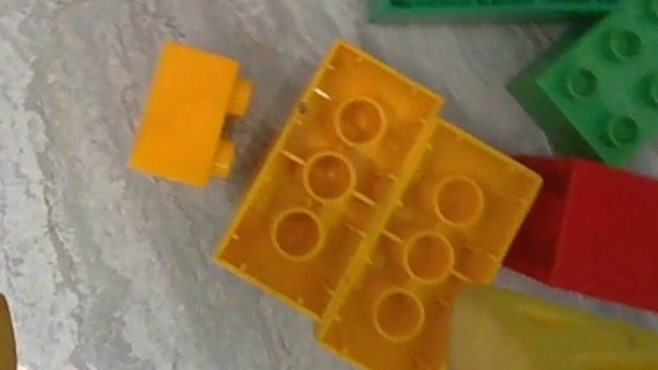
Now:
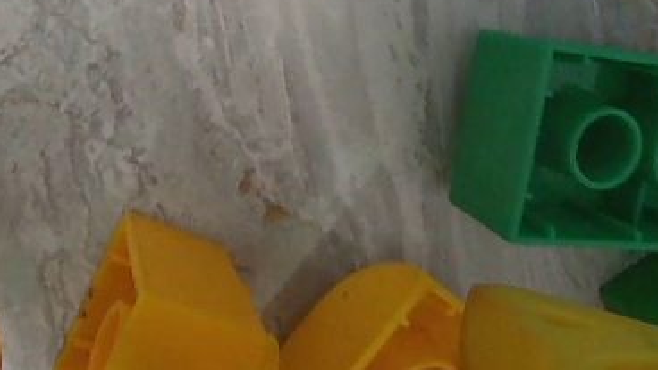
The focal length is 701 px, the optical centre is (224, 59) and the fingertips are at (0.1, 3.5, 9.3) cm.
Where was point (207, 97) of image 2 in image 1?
out of view
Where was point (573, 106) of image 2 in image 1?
out of view
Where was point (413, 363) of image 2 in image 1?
[345, 97]
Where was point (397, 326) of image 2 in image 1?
[325, 69]
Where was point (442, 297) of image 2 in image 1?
[351, 49]
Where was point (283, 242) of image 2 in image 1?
[270, 67]
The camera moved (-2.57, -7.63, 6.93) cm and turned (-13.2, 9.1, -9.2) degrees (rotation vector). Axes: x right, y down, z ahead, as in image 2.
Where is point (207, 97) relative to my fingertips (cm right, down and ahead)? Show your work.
Same point in image 1: out of view, so can't triangulate
Depth by eye ~ 11.8 cm
Right of the camera = (x - centre x) * depth / focal length = (207 - 224) * 11.8 / 701 = -0.3 cm
Down from the camera = (y - centre y) * depth / focal length = (97 - 59) * 11.8 / 701 = 0.6 cm
Offset = (right, down, depth) - fingertips = (-0.3, 0.6, 11.8) - (0.1, 3.5, 9.3) = (-0.4, -2.9, 2.5) cm
Is that point where the fingertips would close? no
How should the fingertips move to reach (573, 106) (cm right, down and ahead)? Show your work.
Same point in image 1: out of view, so can't triangulate
Depth by eye ~ 11.0 cm
Right of the camera = (x - centre x) * depth / focal length = (573 - 224) * 11.0 / 701 = 5.5 cm
Down from the camera = (y - centre y) * depth / focal length = (106 - 59) * 11.0 / 701 = 0.7 cm
Offset = (right, down, depth) - fingertips = (5.5, 0.7, 11.0) - (0.1, 3.5, 9.3) = (5.4, -2.8, 1.7) cm
Is that point where the fingertips would close? no
